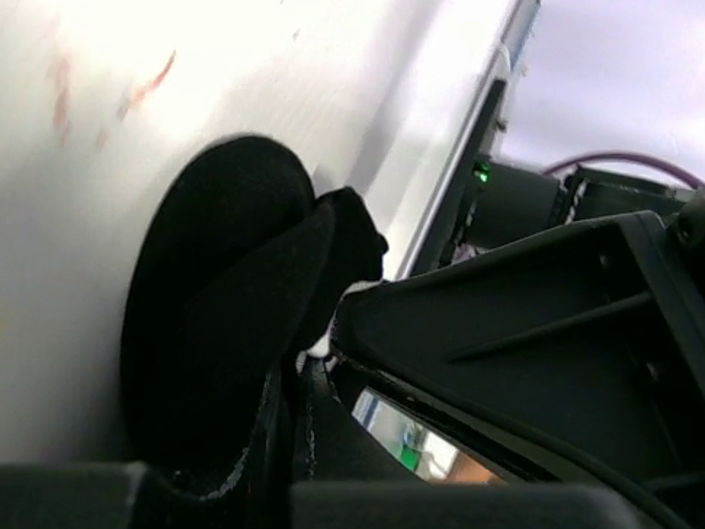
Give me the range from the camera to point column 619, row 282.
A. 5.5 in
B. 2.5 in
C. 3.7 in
A
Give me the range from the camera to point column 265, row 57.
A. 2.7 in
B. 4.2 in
B
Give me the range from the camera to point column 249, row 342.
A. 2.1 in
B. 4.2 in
B
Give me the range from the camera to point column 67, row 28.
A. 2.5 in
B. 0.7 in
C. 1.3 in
A
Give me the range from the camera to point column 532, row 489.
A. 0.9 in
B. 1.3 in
B
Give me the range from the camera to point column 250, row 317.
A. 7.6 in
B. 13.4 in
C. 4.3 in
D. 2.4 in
C
